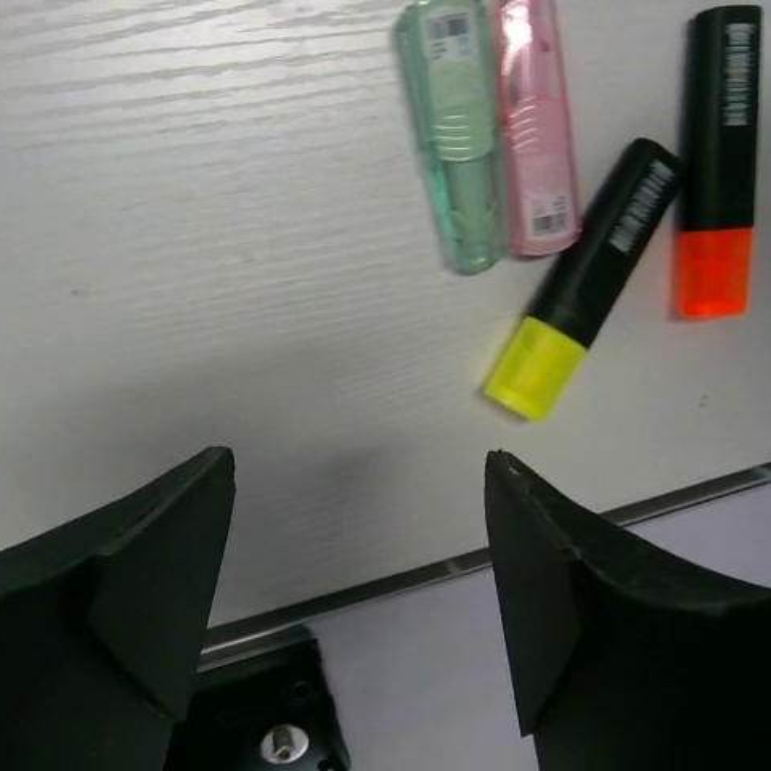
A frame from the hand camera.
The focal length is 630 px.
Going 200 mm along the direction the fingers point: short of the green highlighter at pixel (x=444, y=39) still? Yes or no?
No.
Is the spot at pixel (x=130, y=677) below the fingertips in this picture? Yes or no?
Yes.
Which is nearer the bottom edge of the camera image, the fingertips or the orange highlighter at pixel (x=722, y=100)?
The fingertips.
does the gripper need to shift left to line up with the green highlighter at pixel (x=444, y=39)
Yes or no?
No.
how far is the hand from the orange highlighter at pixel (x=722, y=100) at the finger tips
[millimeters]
180 mm.
